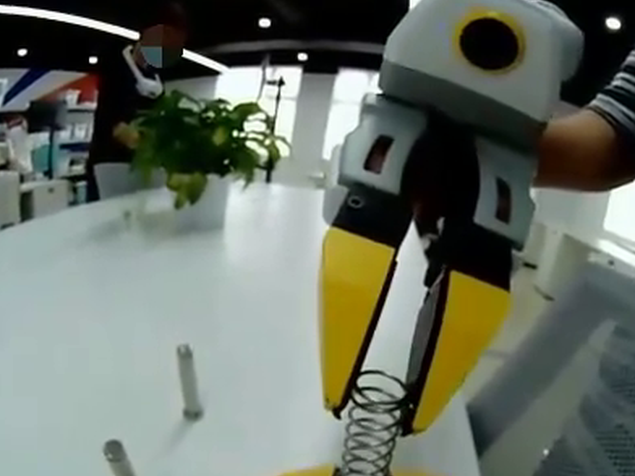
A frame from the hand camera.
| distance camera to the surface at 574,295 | 20.6 centimetres |
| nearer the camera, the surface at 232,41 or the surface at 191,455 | the surface at 191,455 |
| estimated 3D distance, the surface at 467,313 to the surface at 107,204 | 130.7 centimetres |
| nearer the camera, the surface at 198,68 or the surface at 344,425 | the surface at 344,425 |
